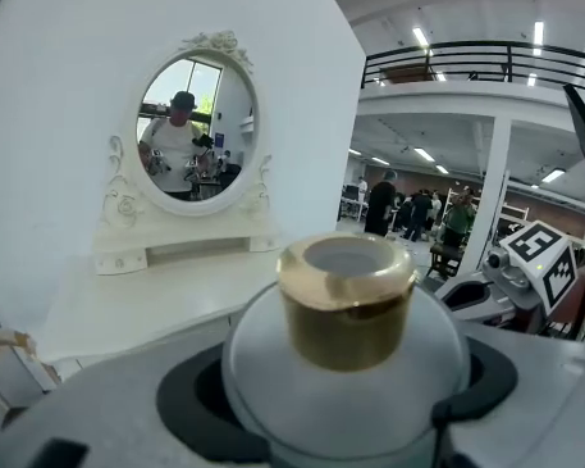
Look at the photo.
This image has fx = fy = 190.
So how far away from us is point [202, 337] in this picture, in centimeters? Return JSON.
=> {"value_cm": 48.2}
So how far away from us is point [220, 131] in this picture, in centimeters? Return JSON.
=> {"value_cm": 77.6}
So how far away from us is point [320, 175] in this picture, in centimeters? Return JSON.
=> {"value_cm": 116.8}
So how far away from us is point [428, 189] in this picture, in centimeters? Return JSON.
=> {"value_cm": 462.6}
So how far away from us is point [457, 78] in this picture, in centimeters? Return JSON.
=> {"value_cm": 207.8}
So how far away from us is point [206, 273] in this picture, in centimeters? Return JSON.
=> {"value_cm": 65.2}
